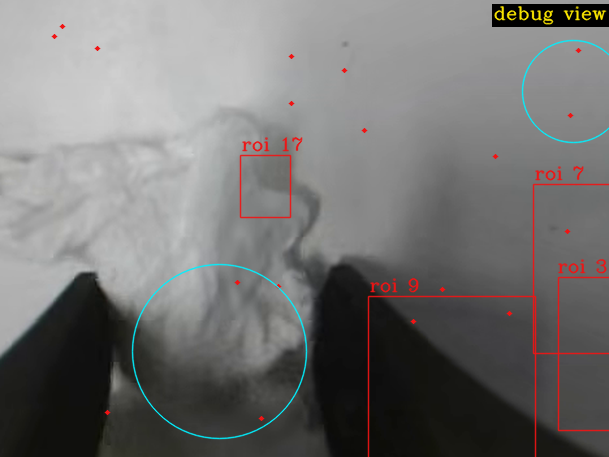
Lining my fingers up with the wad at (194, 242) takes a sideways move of 0.4 centimetres to the left.
